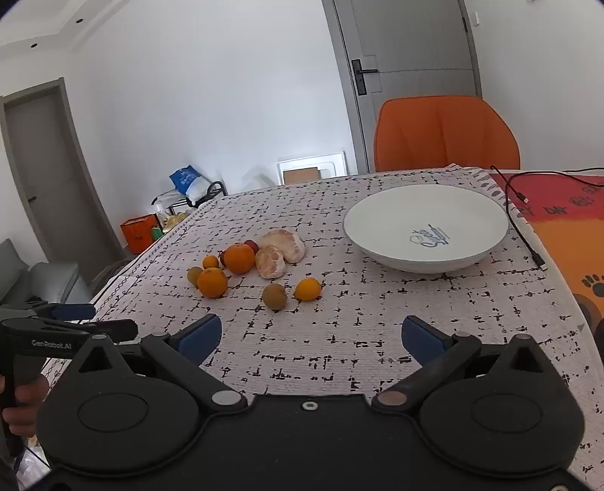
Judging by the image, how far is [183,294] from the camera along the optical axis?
0.356 metres

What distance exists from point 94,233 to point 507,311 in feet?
9.981

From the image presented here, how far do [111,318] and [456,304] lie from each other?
443 millimetres

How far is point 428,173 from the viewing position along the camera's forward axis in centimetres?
53.9

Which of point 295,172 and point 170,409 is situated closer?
point 170,409

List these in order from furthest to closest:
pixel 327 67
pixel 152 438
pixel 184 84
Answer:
pixel 184 84
pixel 327 67
pixel 152 438

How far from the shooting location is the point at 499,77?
101.2 cm

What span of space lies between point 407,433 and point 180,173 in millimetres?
2167

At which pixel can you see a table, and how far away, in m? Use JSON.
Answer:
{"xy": [340, 340], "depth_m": 0.237}

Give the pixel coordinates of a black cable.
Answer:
(536,258)

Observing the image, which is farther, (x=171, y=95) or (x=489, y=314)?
(x=171, y=95)

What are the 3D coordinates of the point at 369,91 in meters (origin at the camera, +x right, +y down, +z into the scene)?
(0.365, -0.966, 1.508)

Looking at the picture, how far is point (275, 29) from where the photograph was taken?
1.390 m

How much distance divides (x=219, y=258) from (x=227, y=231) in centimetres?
9.3

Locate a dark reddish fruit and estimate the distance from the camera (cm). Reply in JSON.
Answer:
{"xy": [252, 246], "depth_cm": 39.4}

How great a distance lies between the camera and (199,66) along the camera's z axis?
1.589 m

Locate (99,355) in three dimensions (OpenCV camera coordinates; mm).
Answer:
(-66, 33, 66)

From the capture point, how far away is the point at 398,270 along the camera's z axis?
0.302 m

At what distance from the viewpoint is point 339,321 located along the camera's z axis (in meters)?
0.256

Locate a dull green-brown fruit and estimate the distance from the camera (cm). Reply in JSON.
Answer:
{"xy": [195, 275], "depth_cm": 35.9}

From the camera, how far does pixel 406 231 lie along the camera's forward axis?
0.359m

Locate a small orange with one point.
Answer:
(210,261)
